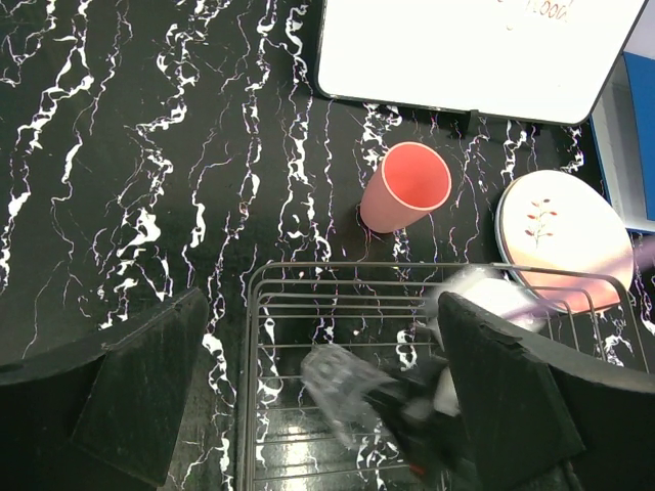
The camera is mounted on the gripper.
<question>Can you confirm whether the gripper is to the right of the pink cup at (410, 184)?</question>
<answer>No.</answer>
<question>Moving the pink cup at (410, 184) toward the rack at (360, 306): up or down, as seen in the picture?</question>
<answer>Down.</answer>
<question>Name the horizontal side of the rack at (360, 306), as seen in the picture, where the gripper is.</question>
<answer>Left.</answer>
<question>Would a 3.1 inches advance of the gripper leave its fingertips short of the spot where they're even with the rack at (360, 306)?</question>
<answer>Yes.</answer>
